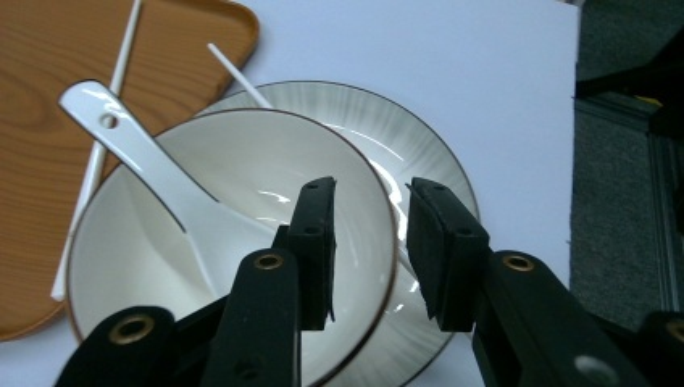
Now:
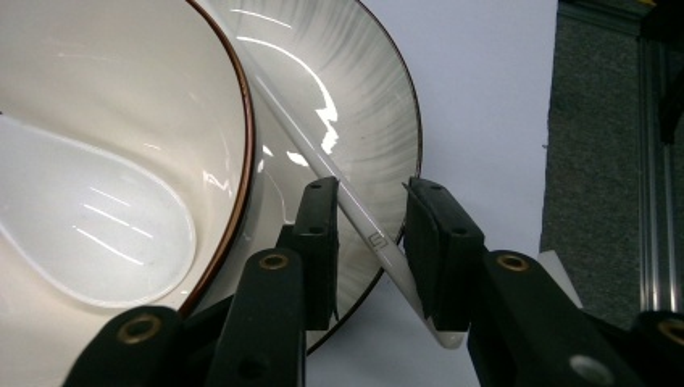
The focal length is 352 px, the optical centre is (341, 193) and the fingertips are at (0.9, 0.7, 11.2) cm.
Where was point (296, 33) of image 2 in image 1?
[381, 146]
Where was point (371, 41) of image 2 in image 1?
[442, 157]
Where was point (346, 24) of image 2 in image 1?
[422, 145]
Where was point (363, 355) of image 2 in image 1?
out of view
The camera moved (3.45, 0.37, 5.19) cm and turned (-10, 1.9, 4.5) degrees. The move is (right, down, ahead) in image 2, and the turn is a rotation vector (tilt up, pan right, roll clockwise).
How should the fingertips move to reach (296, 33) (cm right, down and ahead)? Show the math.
Same point in image 1: (381, 146)
Lens distortion: small
Corrected for the turn = (381, 146) rotated by (10, -1.9, -4.5) degrees = (364, 79)
Parallax in x = 364 - 296 = 68 px
Pixels from centre = 364 - 341 = 23 px
Depth = (focal length * move right - pixels from centre * move ahead) / parallax = (352 * 3.45 - 23 * 5.19) / 68 = (1214.4 - 119.37) / 68 = 1095.03 / 68 = 16.1 cm
Right of the camera = (x - centre x) * depth / focal length = (296 - 341) * 16.1 / 352 = -2.1 cm
Down from the camera = (y - centre y) * depth / focal length = (33 - 193) * 16.1 / 352 = -7.3 cm
Offset = (right, down, depth) - fingertips = (-2.1, -7.3, 16.1) - (0.9, 0.7, 11.2) = (-3.0, -8.0, 4.9) cm
Would the fingertips close on that exact spot? no
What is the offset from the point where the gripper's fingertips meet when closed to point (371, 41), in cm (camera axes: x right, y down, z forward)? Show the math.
Same point in image 1: (442, 157)
Lens distortion: small
Corrected for the turn = (442, 157) rotated by (10, -1.9, -4.5) degrees = (427, 86)
Parallax in x = 427 - 371 = 56 px
Pixels from centre = 427 - 341 = 86 px
Depth = (focal length * move right - pixels from centre * move ahead) / parallax = (352 * 3.45 - 86 * 5.19) / 56 = (1214.4 - 446.34) / 56 = 768.06 / 56 = 13.7 cm
Right of the camera = (x - centre x) * depth / focal length = (371 - 341) * 13.7 / 352 = 1.2 cm
Down from the camera = (y - centre y) * depth / focal length = (41 - 193) * 13.7 / 352 = -5.9 cm
Offset = (right, down, depth) - fingertips = (1.2, -5.9, 13.7) - (0.9, 0.7, 11.2) = (0.3, -6.6, 2.5) cm
Would the fingertips close on that exact spot? no
